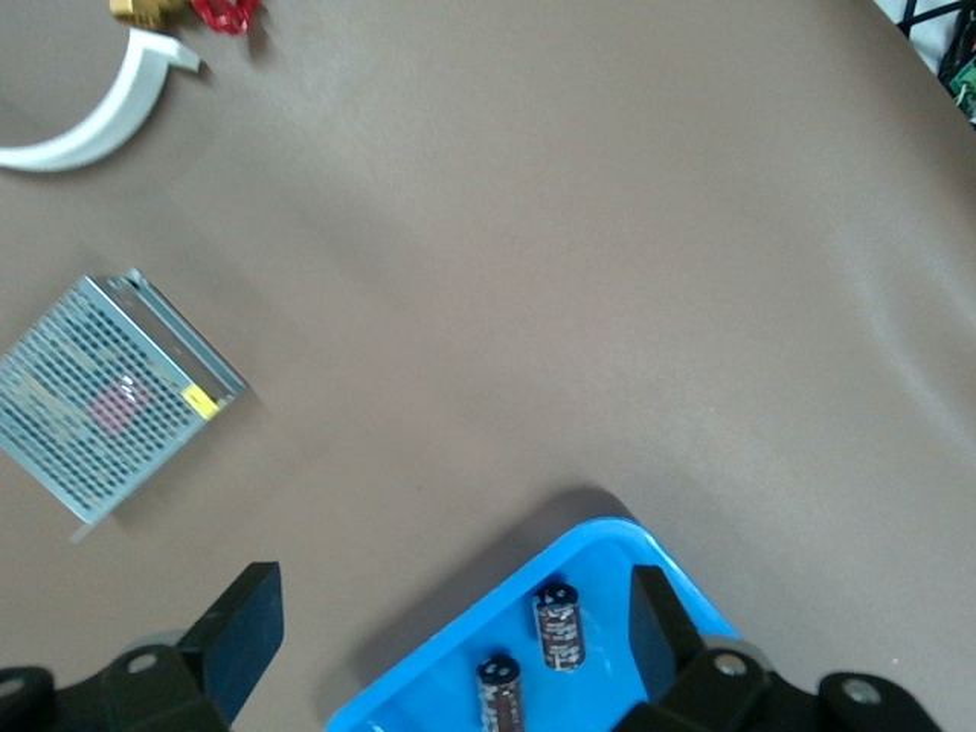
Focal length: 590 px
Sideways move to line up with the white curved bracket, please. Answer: 18.7 cm to the left
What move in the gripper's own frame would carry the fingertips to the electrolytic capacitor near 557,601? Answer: 5.1 cm to the right / 10.1 cm down / 20.2 cm forward
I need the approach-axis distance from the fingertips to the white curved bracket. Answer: 17.2 cm
